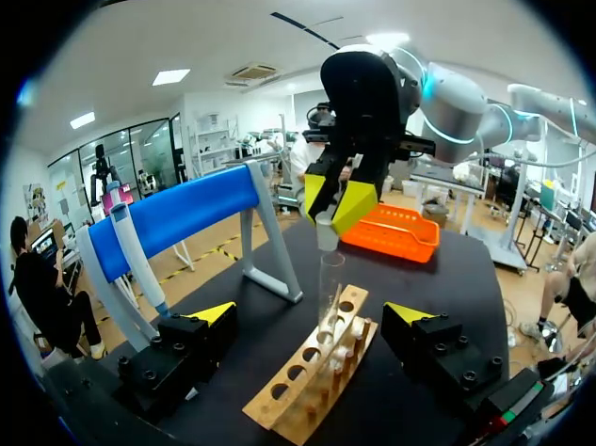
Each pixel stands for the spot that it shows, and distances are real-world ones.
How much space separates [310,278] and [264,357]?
0.21m

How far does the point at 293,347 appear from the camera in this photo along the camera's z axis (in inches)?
11.26

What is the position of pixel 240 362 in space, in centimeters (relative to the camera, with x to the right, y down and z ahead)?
(-9.8, 22.7, 25.9)

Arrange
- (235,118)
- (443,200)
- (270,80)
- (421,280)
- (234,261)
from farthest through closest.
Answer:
(235,118)
(270,80)
(443,200)
(234,261)
(421,280)

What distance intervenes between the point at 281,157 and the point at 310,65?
2.35m

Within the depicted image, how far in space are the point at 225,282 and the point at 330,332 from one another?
0.33m

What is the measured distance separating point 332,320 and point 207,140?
5.07 metres

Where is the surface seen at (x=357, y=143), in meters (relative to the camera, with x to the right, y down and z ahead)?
(0.056, -0.078, 0.177)

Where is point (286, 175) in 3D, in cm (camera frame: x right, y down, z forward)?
(-17.6, -72.9, 300.6)

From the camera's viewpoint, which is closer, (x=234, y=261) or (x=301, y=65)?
(x=234, y=261)

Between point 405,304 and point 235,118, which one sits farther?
point 235,118

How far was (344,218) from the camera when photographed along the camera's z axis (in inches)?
5.40

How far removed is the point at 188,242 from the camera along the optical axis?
2.30 metres

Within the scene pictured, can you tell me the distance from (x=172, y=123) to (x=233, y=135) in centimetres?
199.5

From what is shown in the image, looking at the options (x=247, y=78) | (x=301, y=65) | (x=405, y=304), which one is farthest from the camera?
(x=247, y=78)

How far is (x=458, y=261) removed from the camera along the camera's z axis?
0.43 m

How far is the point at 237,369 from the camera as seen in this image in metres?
0.25

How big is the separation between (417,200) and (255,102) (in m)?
5.24

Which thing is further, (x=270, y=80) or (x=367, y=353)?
(x=270, y=80)

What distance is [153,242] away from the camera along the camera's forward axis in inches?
7.75

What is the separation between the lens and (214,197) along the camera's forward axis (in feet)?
0.87

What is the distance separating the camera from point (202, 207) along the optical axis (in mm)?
252

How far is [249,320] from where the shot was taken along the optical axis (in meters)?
0.34
